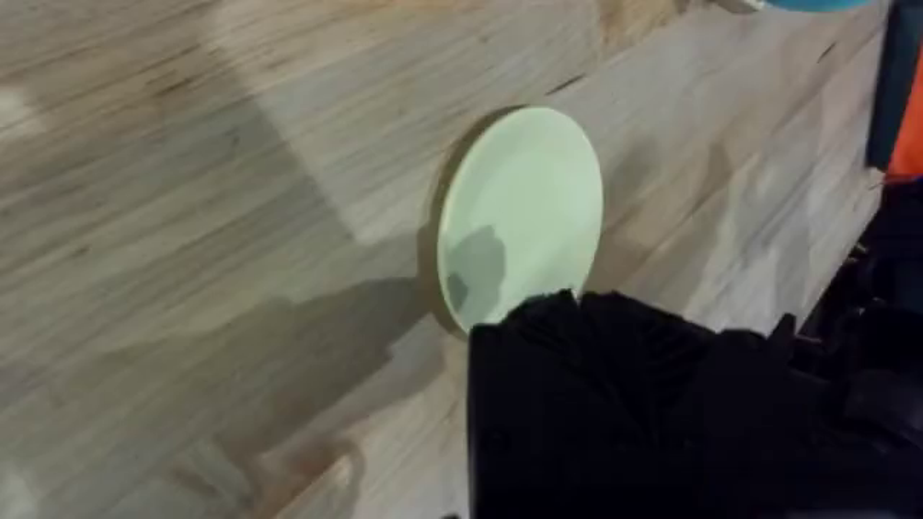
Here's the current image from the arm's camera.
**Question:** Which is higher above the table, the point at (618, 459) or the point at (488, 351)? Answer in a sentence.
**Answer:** It's the point at (618, 459).

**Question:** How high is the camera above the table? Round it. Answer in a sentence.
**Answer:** It's 16 centimetres up.

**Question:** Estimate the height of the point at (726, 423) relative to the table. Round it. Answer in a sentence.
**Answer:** Its height is 13 centimetres.

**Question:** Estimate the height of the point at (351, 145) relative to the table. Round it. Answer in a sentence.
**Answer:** It's 0 centimetres up.

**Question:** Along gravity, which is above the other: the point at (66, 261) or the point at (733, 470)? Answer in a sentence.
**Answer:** The point at (733, 470) is higher.

